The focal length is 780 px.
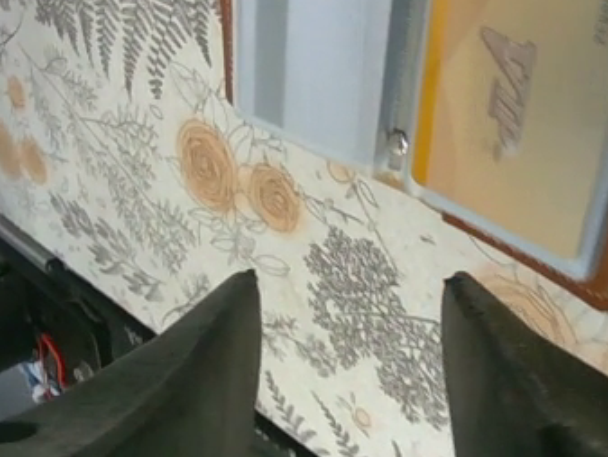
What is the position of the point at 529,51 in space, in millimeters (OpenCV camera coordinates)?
(53, -41, 178)

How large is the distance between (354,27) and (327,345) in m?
0.134

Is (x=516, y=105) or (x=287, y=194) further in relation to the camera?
(x=287, y=194)

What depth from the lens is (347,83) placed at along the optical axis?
22.2cm

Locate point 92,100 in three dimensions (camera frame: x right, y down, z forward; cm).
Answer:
(-9.9, -6.1, 37.2)

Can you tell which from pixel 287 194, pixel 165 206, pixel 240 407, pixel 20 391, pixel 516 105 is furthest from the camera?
pixel 20 391

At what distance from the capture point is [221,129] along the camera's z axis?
30.3cm

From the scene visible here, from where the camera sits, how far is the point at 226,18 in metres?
0.267

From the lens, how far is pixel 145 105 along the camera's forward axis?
0.338 metres

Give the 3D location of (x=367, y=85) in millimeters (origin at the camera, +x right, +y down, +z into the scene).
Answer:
(18, -40, 218)

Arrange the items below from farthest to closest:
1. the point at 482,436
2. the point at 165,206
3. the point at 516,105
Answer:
the point at 165,206
the point at 516,105
the point at 482,436

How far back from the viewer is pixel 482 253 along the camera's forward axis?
0.227m

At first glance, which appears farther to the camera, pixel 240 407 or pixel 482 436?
pixel 240 407

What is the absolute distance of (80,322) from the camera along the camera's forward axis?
18.14 inches

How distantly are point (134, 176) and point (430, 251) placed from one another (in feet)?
0.577

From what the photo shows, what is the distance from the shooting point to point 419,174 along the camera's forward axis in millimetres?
220

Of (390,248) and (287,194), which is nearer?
(390,248)

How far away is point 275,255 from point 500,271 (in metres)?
0.107

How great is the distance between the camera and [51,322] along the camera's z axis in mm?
496

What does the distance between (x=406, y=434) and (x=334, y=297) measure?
2.20 inches

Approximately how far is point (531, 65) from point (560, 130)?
0.66 inches

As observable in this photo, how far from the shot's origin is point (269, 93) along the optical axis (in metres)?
0.246

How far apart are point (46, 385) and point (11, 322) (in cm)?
7.3
